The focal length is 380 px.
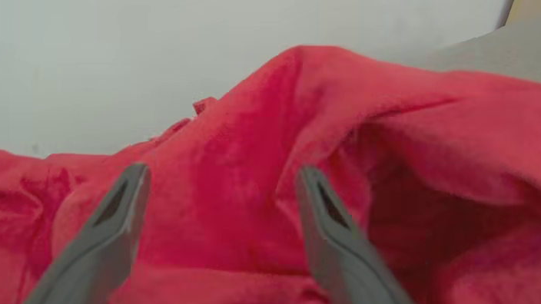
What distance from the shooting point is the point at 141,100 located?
48.3cm

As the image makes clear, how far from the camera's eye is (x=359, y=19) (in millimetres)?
656

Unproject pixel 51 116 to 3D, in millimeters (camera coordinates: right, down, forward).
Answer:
(-260, -43, 418)

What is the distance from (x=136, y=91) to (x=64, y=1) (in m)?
0.14

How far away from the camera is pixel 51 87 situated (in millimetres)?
404

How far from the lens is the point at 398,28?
71.8 cm

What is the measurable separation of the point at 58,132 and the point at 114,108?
0.07m

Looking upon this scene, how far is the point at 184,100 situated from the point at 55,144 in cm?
17.9

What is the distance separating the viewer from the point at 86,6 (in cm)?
38.7

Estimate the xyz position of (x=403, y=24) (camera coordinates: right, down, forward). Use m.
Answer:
(0.242, -0.237, 0.717)

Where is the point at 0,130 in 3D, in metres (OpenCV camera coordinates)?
(-0.304, -0.024, 0.389)

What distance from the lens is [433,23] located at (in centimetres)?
75.9

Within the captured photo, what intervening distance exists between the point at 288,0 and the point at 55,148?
1.243 ft

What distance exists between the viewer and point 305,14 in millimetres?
581

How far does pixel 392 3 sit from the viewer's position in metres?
0.68

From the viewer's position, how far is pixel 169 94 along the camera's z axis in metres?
0.51
